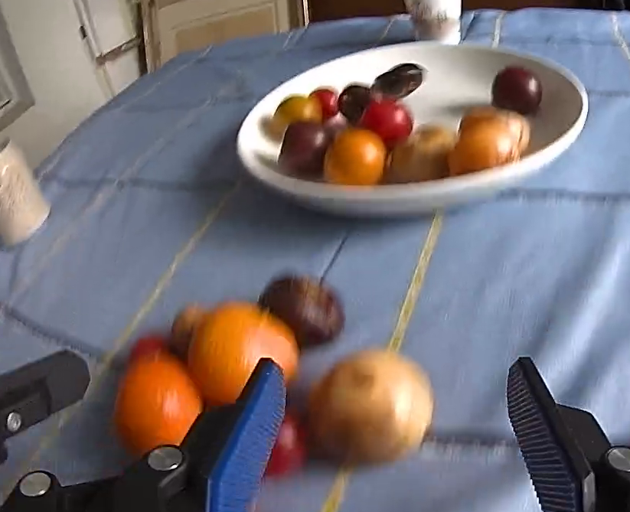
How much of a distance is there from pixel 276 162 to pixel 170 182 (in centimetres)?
11.7

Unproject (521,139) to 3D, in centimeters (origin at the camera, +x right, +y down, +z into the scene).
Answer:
(12.1, -7.0, 25.5)

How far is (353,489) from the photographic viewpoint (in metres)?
0.164

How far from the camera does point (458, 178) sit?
9.59 inches

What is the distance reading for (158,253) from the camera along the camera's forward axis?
12.53 inches

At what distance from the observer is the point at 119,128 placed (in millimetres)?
546

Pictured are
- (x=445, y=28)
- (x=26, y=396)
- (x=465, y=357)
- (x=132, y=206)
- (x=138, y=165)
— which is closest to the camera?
(x=26, y=396)

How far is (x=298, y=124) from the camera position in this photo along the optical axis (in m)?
0.304

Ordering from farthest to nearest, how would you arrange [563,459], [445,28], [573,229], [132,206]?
1. [445,28]
2. [132,206]
3. [573,229]
4. [563,459]

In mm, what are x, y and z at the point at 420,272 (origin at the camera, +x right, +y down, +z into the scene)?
(55, 9, 241)

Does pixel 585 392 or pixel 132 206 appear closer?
pixel 585 392

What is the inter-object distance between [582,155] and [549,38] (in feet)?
0.938

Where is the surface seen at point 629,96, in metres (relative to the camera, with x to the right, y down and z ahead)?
(0.271, -0.143, 0.330)

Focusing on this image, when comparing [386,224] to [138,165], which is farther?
[138,165]

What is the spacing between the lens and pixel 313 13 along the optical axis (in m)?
1.330

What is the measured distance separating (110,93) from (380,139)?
155.1cm

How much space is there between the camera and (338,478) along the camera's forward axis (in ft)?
0.555

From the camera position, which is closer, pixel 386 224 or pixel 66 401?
pixel 66 401

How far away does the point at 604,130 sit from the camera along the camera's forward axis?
0.299 m

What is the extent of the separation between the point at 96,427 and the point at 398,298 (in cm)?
17.2

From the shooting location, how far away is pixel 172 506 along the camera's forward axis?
0.070 metres

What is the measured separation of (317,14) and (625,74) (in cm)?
115.7

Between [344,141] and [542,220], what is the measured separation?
125mm
